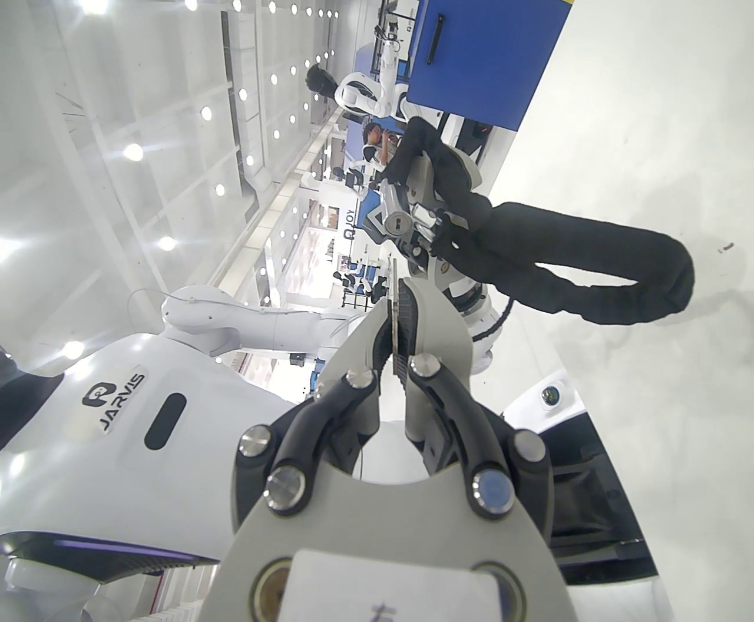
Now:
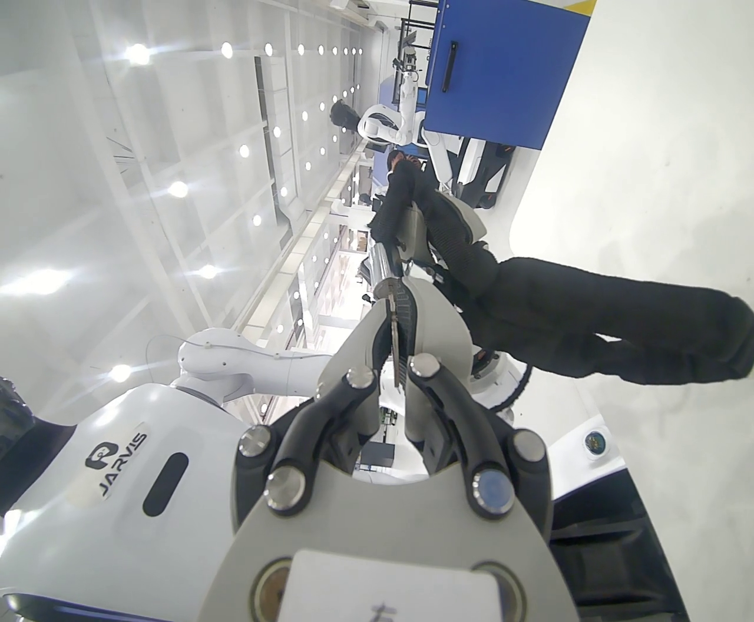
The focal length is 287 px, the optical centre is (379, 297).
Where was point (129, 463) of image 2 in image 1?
[129, 400]
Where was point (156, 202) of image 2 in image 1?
[108, 165]
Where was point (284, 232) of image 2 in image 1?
[249, 205]
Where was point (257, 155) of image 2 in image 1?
[221, 118]
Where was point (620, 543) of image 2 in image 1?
[570, 483]
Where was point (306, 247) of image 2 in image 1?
[274, 221]
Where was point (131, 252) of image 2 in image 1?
[81, 219]
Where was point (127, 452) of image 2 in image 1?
[126, 391]
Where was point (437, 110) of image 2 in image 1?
[421, 82]
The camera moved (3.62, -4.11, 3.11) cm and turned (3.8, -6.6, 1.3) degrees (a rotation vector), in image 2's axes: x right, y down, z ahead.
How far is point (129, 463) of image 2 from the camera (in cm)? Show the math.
In image 1: (129, 400)
Lens distortion: too large to triangulate
Depth: about 29.8 cm
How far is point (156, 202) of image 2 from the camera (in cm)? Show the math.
In image 1: (108, 165)
Lens distortion: too large to triangulate
Depth: about 320.8 cm
